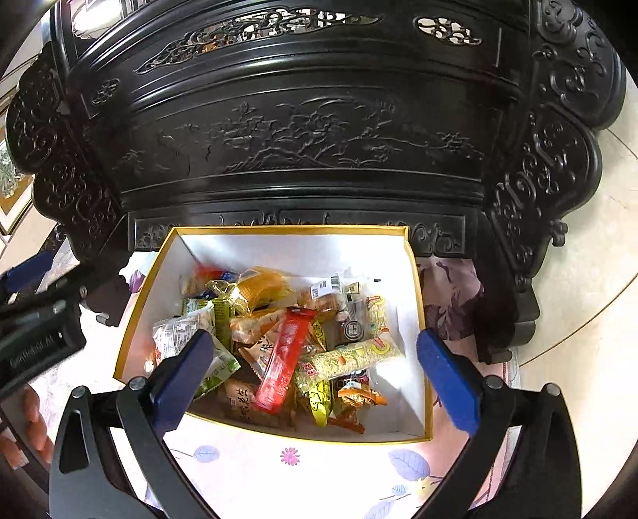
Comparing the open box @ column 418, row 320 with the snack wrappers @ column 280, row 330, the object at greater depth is the snack wrappers.
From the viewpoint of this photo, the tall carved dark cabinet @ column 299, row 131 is 10.0 inches away.
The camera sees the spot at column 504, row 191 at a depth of 9.4 inches.
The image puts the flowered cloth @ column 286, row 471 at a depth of 8.4 inches.
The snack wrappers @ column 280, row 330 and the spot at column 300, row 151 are 8.3 inches apart.
